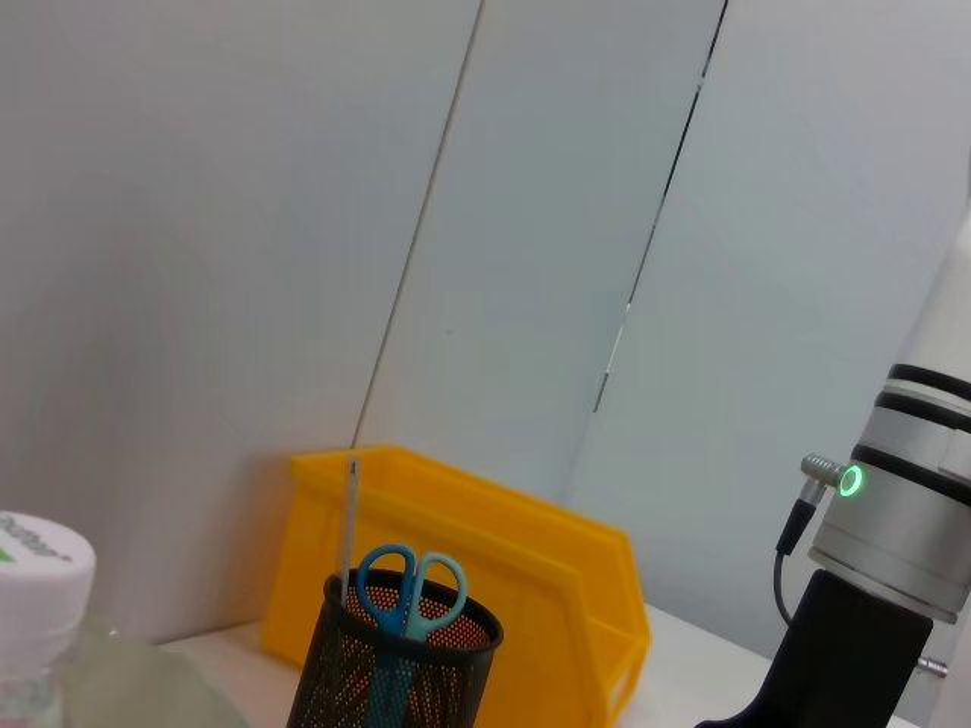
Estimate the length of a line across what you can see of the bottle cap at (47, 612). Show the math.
Physical span ≈ 2.8 cm
Edge pixels: (47, 522), (47, 665)
Span in the image = 665 − 522 = 143 px
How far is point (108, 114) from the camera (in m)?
0.403
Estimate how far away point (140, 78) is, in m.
0.410
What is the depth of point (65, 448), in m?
0.438
